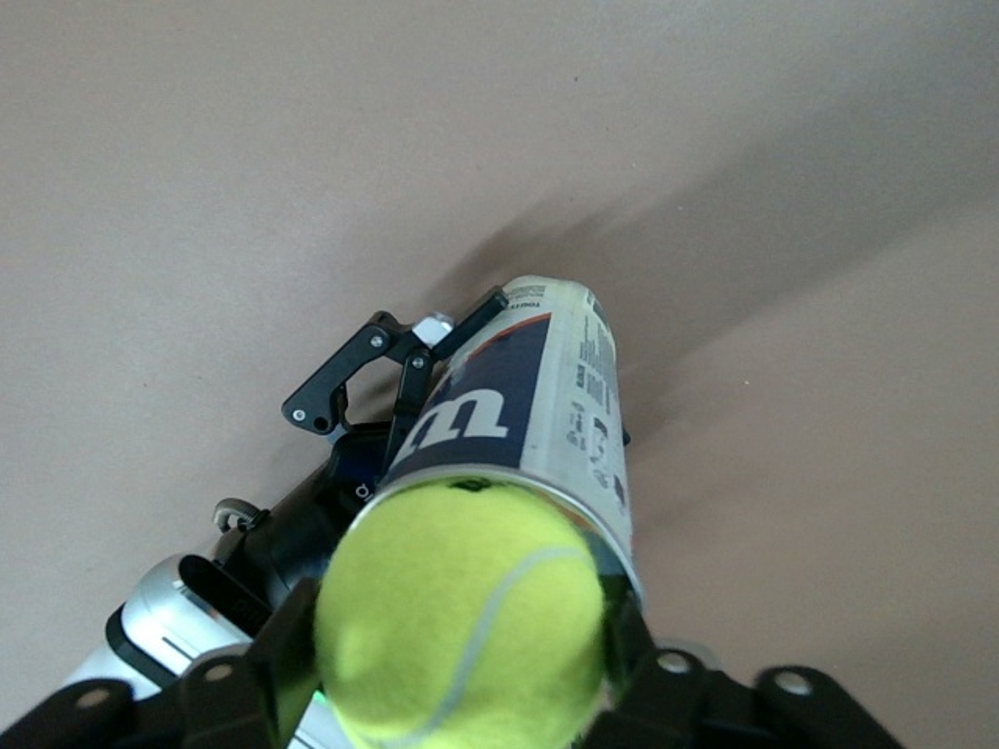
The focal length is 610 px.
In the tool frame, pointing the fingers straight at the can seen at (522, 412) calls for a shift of 0.7 in to the right and 1.9 in up.
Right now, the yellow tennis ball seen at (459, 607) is 1.7 in from the gripper tips.
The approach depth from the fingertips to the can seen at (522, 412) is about 0.8 in.
